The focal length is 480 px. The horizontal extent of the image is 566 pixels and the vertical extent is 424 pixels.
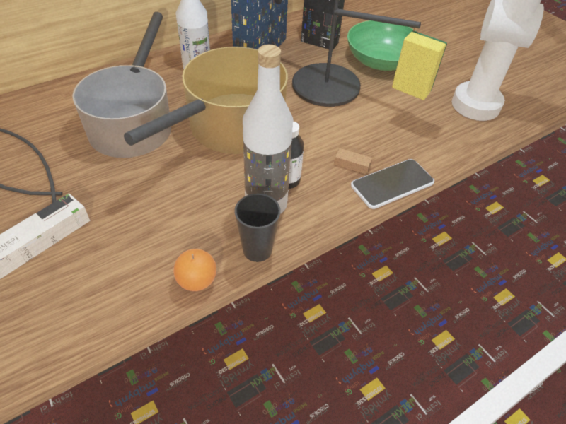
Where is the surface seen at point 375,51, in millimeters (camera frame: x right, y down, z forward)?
(230, -399, 1201)

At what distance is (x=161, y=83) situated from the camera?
946mm

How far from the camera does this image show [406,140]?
99.1 centimetres

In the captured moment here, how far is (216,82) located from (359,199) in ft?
1.338

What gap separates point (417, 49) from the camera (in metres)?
0.880

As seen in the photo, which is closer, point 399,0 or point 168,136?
point 168,136

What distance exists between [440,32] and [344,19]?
25.6cm

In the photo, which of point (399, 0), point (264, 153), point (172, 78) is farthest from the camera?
point (399, 0)

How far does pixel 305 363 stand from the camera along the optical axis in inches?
56.41

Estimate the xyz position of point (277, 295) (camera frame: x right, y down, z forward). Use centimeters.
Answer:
(-1.7, 27.3, 158.1)

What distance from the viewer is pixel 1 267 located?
0.730 m

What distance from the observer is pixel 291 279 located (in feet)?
5.322

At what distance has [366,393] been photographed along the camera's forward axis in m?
1.382

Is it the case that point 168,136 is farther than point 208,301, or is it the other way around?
point 168,136

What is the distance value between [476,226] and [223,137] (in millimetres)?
1242

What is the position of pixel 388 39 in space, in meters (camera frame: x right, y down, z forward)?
(0.266, -0.435, 1.212)

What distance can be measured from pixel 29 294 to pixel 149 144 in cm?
34.6

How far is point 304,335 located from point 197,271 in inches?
34.08

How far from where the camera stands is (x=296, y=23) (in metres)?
1.283

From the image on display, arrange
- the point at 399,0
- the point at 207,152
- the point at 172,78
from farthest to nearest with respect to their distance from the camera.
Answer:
the point at 399,0 > the point at 172,78 > the point at 207,152

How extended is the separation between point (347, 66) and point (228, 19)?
334mm

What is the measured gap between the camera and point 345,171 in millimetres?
925
